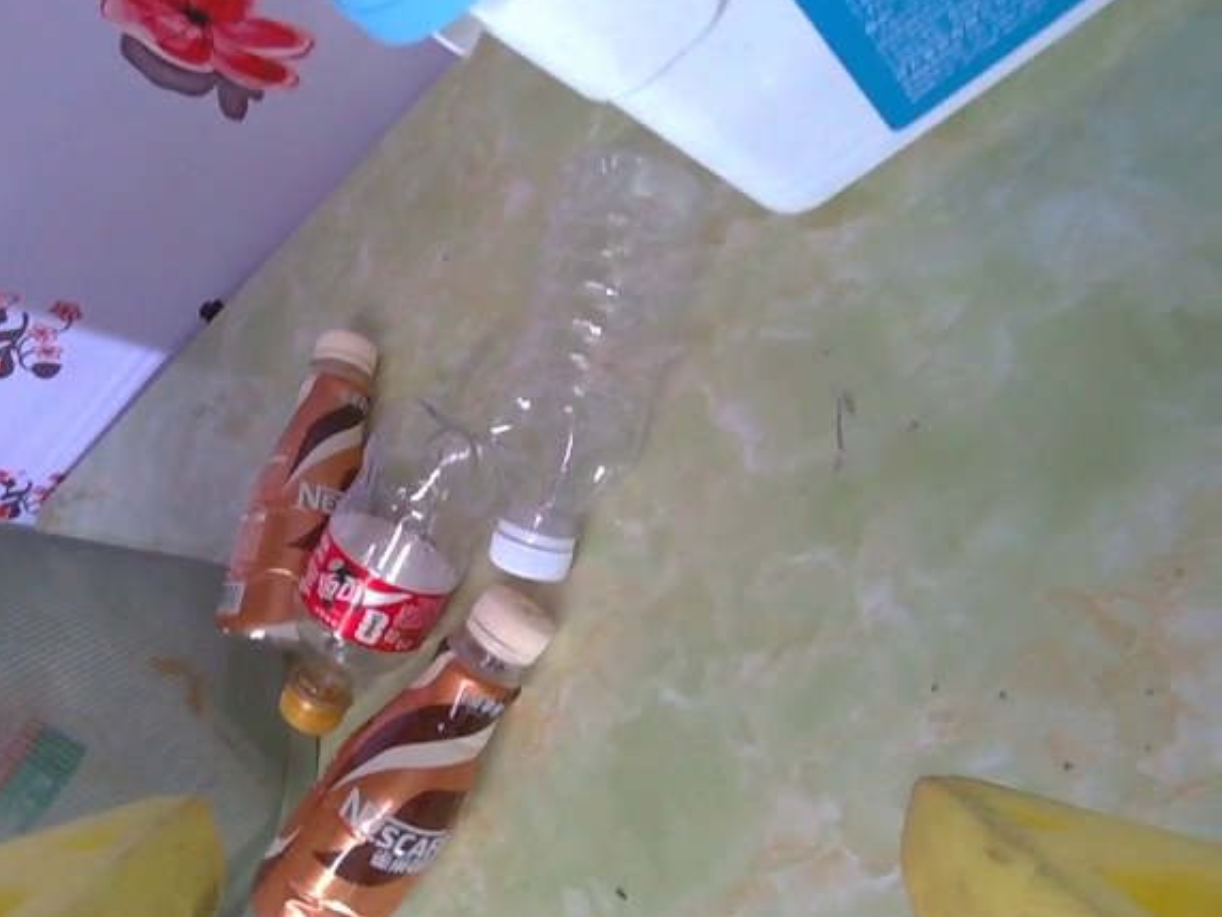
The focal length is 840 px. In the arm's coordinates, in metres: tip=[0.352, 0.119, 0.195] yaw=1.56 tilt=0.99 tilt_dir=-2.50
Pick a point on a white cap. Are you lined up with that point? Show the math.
White cap: pixel (533, 552)
Where the gripper would land, going straight down: (1020, 774)
Offset right in the picture: about -0.147 m
Offset up in the picture: about 0.081 m
Picture right, in the arm's axes = (cos(yaw), sin(yaw)) = (cos(1.56), sin(1.56)) = (0.011, 1.000)
Picture up, in the arm's axes = (-sin(yaw), cos(yaw)) = (-1.000, 0.011)
Move = offset right * picture right + offset up * picture up = -0.147 * (0.011, 1.000) + 0.081 * (-1.000, 0.011) = (-0.083, -0.146) m
Target = tip + move = (0.352, 0.119) + (-0.083, -0.146) = (0.269, -0.027) m
Distance to move = sqrt((-0.083)^2 + (-0.146)^2) = 0.168 m
Lined up (within 0.02 m)? 0.168 >= 0.02, so no
